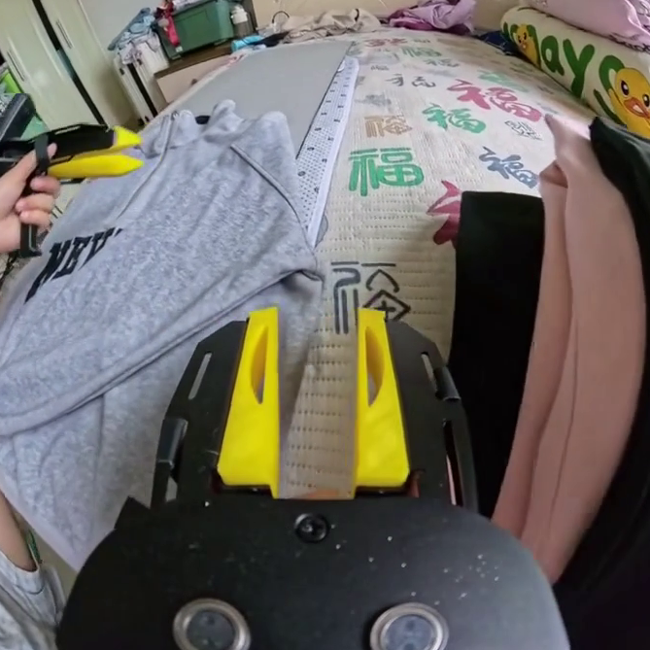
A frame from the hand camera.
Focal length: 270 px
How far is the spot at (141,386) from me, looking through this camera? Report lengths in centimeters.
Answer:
It's roughly 20.0 centimeters from the lens.
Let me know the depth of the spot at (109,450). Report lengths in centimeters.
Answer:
17.3 centimeters.
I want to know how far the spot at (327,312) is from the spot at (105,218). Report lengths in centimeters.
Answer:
It comes to 37.9 centimeters.
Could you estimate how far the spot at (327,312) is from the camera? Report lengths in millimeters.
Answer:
The spot at (327,312) sits about 230 millimeters away.
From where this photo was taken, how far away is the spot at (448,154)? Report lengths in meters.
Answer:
It's about 0.306 meters away.
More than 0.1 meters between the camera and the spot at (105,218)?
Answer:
Yes.
